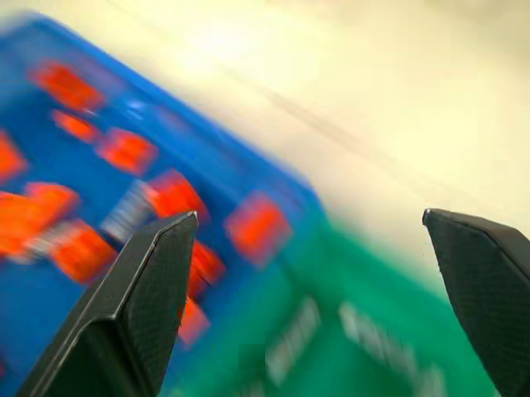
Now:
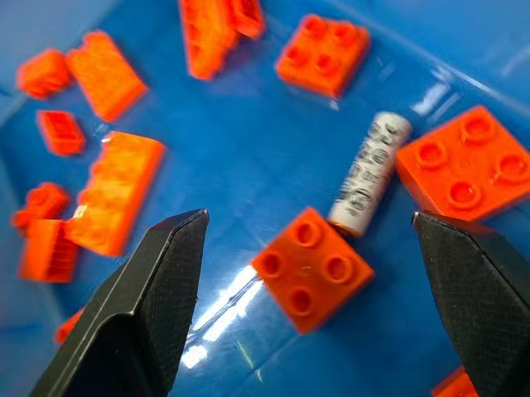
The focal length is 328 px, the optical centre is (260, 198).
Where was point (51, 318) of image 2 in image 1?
out of view
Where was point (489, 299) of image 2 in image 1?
on the gripper
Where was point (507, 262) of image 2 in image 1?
on the gripper
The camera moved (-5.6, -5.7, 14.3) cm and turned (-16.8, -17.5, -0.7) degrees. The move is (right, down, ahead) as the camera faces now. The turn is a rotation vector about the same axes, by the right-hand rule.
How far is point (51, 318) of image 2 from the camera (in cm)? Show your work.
Match in image 1: out of view, so can't triangulate
Depth by eye ~ 16.7 cm
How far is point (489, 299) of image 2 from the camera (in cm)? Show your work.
Match in image 1: it moves with the camera, so can't triangulate
Depth by eye ~ 6.7 cm
